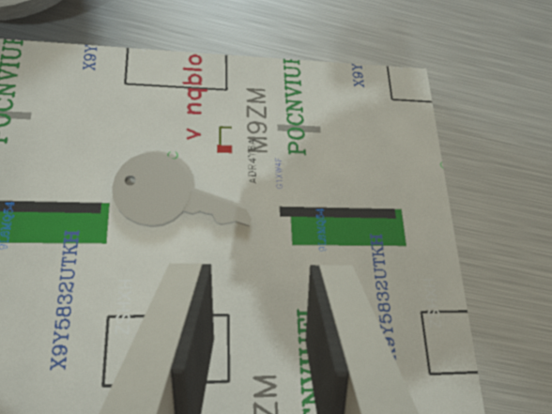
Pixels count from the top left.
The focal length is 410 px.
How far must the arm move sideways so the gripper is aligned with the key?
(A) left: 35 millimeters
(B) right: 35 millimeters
(A)
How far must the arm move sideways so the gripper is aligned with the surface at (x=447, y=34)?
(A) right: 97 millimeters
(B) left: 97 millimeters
(A)
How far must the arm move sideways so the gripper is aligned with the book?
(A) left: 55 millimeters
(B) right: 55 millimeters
(A)
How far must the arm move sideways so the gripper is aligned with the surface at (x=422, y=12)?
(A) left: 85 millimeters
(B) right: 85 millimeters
(B)
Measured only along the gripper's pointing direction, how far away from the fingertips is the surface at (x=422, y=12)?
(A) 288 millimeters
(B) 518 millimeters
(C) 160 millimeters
(C)
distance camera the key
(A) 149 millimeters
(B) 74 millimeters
(A)
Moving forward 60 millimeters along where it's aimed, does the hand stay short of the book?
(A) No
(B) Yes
(A)
